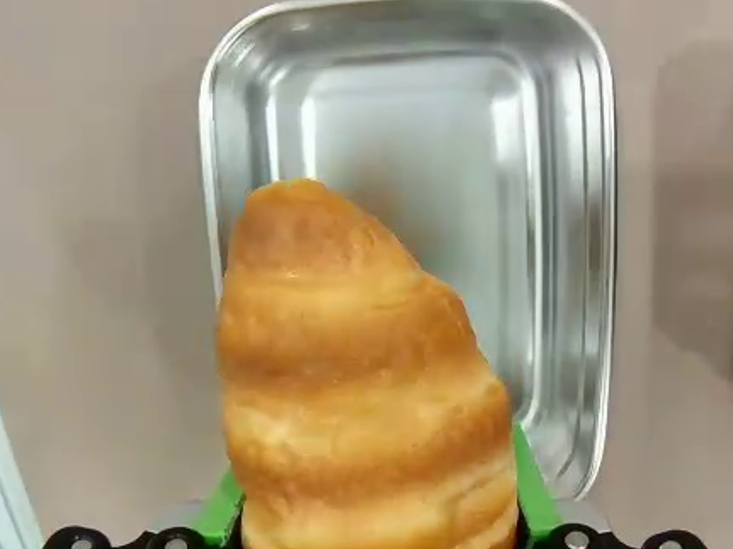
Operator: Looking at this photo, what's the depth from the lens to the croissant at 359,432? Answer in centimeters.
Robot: about 9.2 cm
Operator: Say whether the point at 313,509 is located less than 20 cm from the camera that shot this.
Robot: yes
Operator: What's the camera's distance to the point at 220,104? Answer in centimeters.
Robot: about 18.1 cm
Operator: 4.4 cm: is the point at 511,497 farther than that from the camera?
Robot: yes
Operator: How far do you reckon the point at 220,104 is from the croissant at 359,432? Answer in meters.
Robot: about 0.126 m
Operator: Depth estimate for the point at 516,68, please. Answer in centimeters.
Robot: about 22.0 cm
